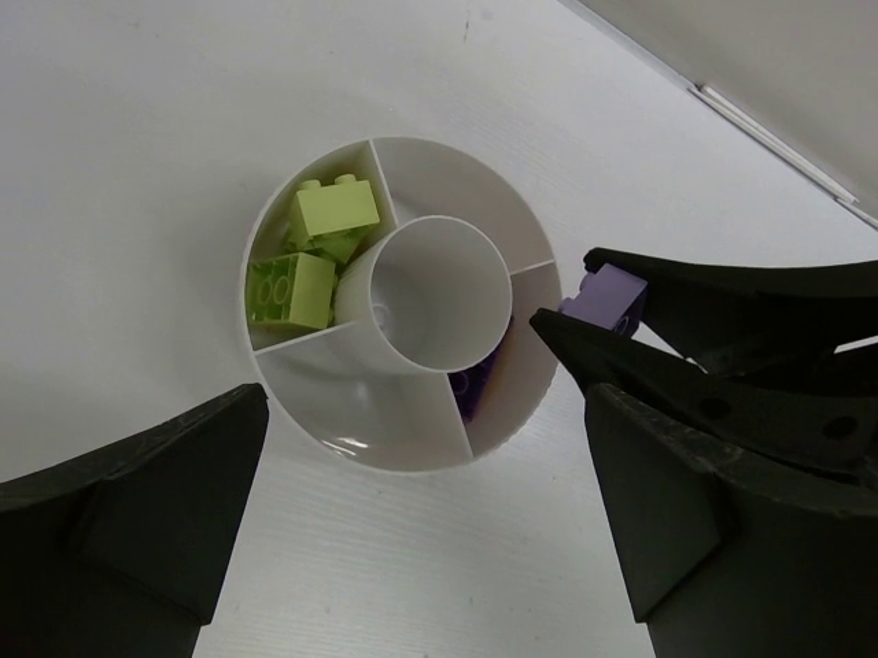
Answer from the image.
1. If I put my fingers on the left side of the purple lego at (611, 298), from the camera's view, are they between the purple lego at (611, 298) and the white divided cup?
yes
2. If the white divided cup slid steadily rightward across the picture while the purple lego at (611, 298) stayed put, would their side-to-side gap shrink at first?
yes
